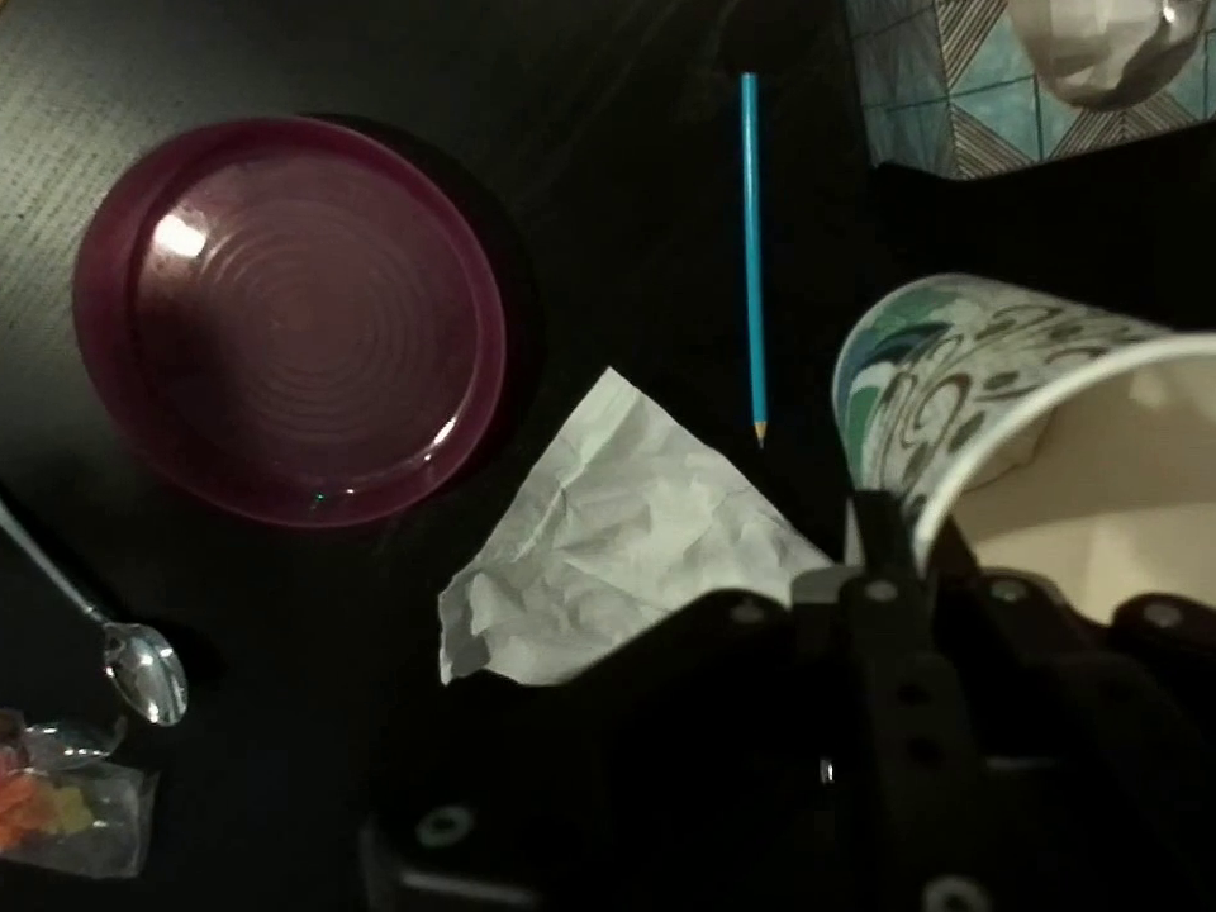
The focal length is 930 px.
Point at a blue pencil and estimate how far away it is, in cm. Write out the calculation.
Position in the image: (751, 253)
Opposite edges: (748, 71), (759, 446)
Apparent size = sqrt((759 - 748)^2 + (446 - 71)^2) = 375 px
Physical size: about 17.2 cm
Distance = focal length * physical size / apparent size = 930 * 17.2 / 375 = 42.7 cm
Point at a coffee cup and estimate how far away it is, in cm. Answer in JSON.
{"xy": [992, 362], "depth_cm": 16.7}
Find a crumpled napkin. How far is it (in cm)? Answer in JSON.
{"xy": [626, 546], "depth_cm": 46.8}
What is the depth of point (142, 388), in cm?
43.2
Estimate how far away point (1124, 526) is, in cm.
21.8
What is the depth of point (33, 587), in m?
0.470
